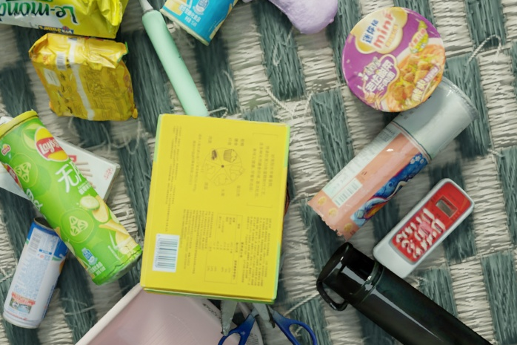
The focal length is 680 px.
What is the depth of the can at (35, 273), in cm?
86.4
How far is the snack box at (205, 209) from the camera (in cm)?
80.4
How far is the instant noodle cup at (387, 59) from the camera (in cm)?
78.4
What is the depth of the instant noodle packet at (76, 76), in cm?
79.1
